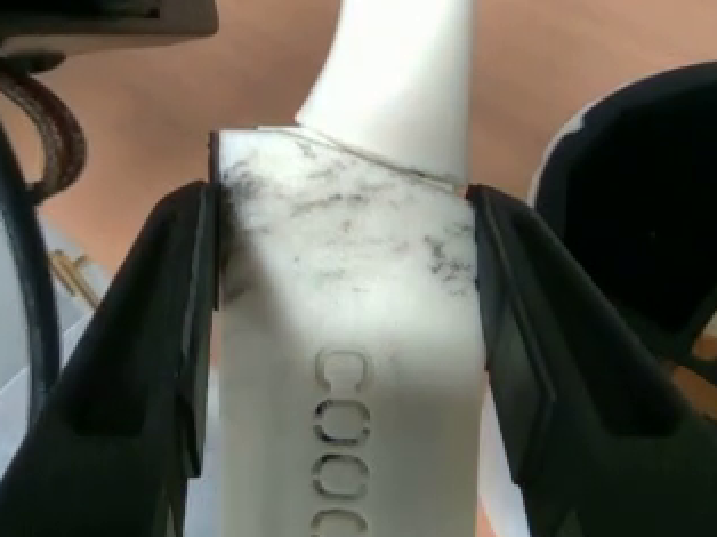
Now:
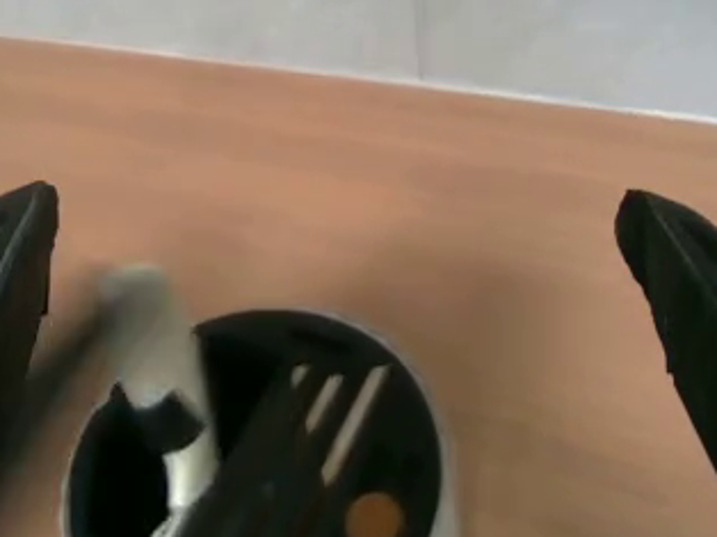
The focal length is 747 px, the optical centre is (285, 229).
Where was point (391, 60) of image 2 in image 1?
out of view
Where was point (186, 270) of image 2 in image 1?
[489, 57]
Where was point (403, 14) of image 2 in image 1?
out of view
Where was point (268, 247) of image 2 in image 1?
[590, 52]
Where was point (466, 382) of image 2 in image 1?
out of view
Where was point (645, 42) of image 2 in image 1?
out of view
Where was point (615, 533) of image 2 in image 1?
out of view
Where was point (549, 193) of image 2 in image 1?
out of view
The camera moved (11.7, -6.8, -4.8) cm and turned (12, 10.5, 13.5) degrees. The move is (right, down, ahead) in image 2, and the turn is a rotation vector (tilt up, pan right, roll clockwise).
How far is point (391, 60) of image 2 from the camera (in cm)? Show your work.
Match in image 1: out of view, so can't triangulate
Depth ≈ 73.4 cm
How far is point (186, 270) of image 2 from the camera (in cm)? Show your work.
Match in image 1: (489, 57)
Lens distortion: small
Without the rotation = (489, 57) rotated by (-12, -10.5, -13.5) degrees = (319, 193)
Disparity in x = 319 − 186 = 133 px
Pixels from centre = 319 − 285 = 34 px
Depth = (focal length × move right − pixels from centre × move ahead) ÷ disparity = (747 × 11.7 − 34 × (-4.8)) ÷ 133 = (8739.9 − (-163.2)) ÷ 133 = 8903.1 ÷ 133 = 66.9 cm
